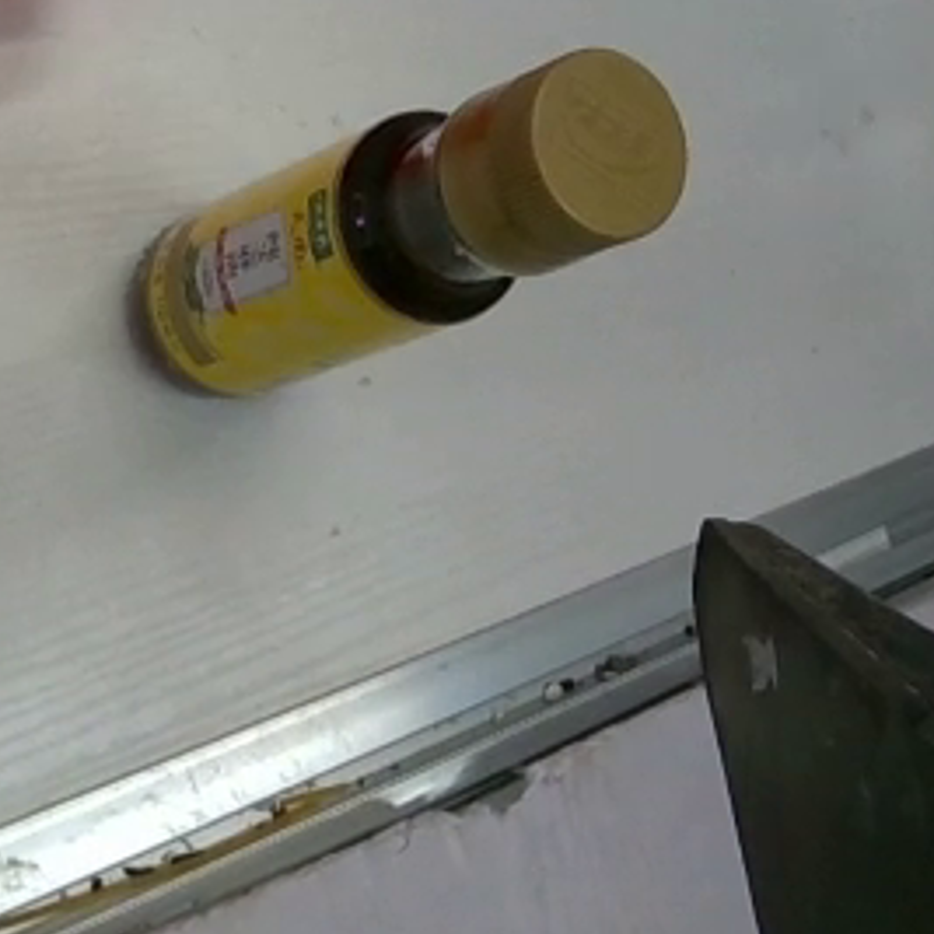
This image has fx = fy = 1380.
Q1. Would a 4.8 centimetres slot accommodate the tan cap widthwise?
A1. yep

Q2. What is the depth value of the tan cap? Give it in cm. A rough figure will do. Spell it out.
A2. nineteen centimetres

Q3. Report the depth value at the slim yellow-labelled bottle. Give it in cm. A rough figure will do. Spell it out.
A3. twenty-two centimetres

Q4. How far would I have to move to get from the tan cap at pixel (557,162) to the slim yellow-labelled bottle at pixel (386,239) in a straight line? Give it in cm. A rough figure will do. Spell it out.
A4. four centimetres

